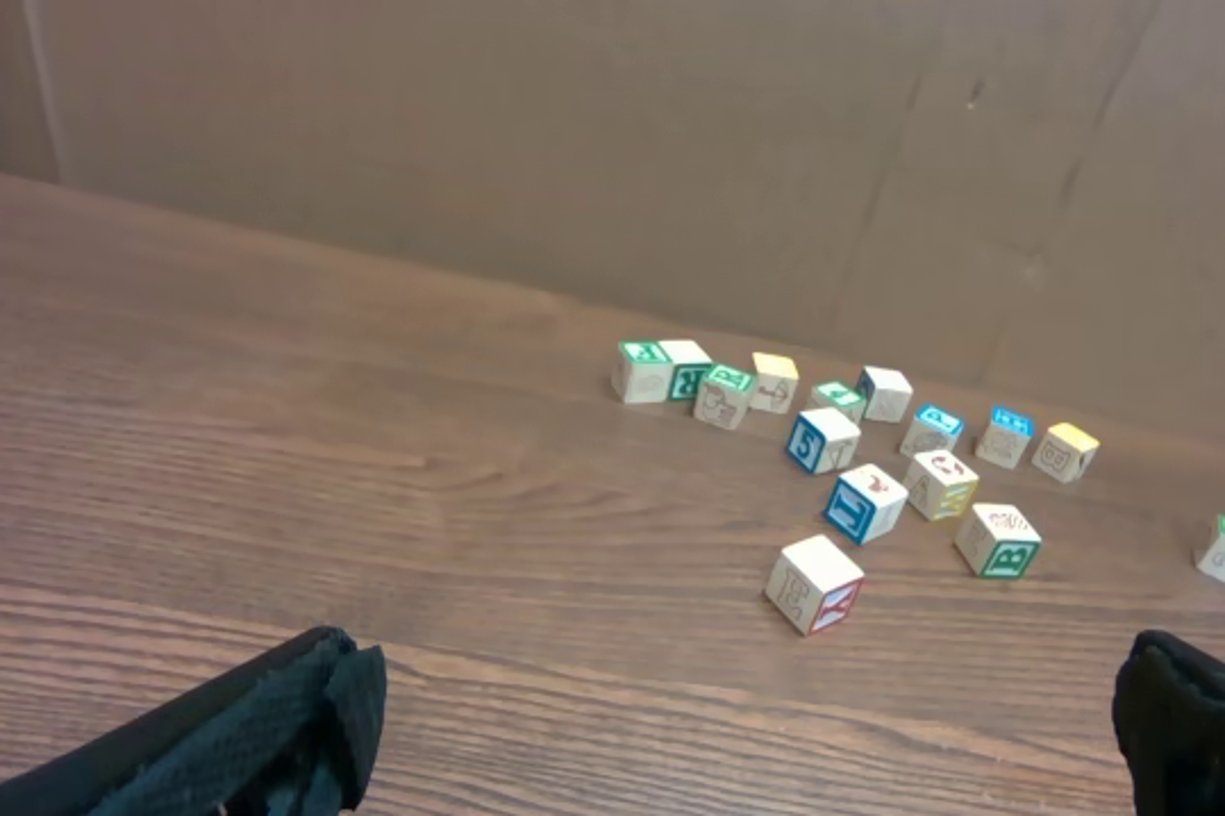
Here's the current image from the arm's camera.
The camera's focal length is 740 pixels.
The Euclidean distance from the small cube seen at (814, 587) to the wooden cube seen at (823, 442) measures 13.8cm.
The z-distance from the camera to the small cube seen at (814, 587) is 33.5cm.
The width of the small cube seen at (814, 587) is 4.2cm.
Side to side, the width of the wooden cube seen at (823, 442) is about 4.2cm.
